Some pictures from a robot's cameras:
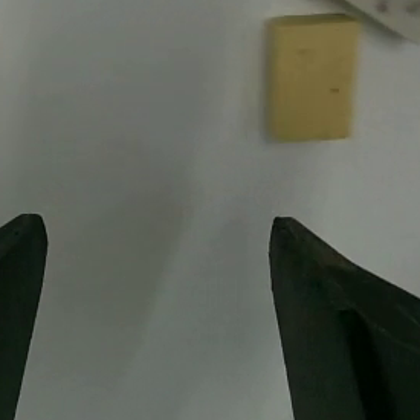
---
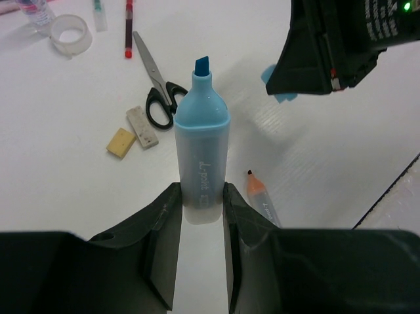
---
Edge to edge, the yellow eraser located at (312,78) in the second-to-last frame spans one inch.
